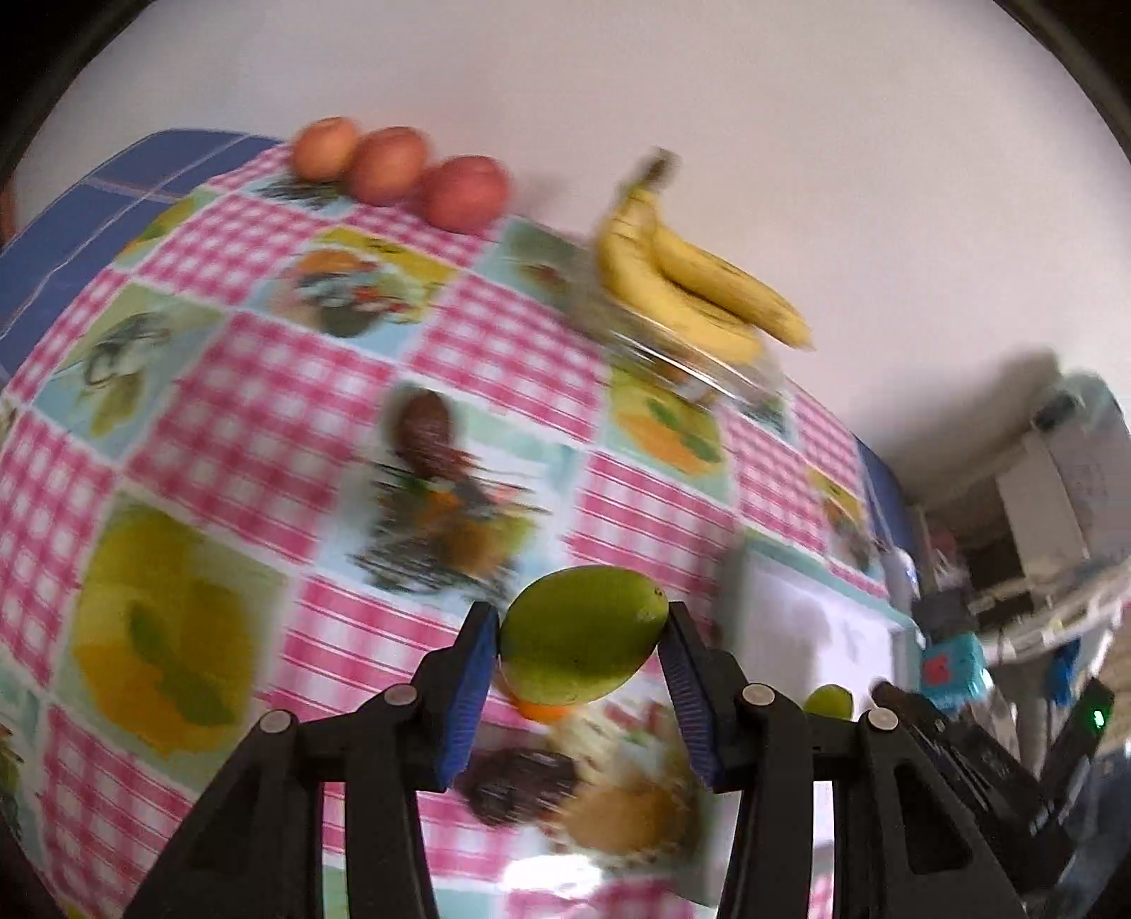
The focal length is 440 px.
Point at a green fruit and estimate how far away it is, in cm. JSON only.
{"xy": [587, 626], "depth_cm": 10.4}
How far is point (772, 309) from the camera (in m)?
0.306
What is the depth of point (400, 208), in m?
0.301
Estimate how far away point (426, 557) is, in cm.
19.8
